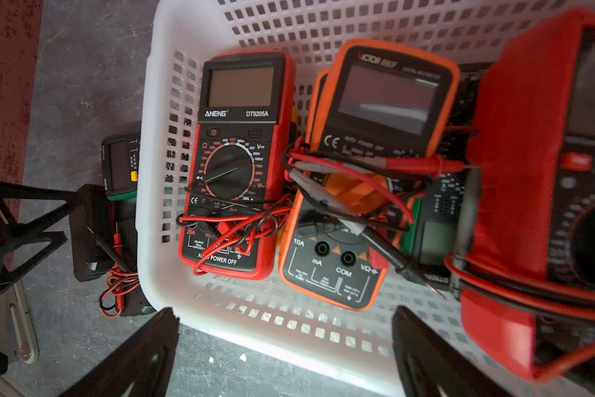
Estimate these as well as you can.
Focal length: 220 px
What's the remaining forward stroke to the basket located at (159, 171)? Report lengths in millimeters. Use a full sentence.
Depth-wise, along the approach, the basket located at (159, 171) lies in front of the fingers by 119 millimeters.
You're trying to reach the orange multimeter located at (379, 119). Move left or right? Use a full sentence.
Aligning the TCP with the orange multimeter located at (379, 119) requires a shift to the right.
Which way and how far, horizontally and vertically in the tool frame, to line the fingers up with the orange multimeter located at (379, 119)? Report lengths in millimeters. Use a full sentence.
It's 64 millimeters right and 63 millimeters up in the gripper's frame.
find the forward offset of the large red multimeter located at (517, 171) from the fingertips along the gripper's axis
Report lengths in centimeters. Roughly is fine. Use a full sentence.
The forward offset of the large red multimeter located at (517, 171) from the gripper's fingertips along the gripper's axis is 5 centimeters.
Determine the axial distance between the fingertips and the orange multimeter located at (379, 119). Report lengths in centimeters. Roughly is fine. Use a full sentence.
Along where the gripper points, the separation between its tips and the orange multimeter located at (379, 119) is 9 centimeters.
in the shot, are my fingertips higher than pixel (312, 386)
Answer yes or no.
Yes.
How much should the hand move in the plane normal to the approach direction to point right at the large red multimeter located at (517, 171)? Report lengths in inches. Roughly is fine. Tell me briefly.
The gripper should go 5 inches right and 2 inches up.
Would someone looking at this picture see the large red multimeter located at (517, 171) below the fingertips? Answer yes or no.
No.
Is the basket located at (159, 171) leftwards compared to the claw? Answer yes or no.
yes
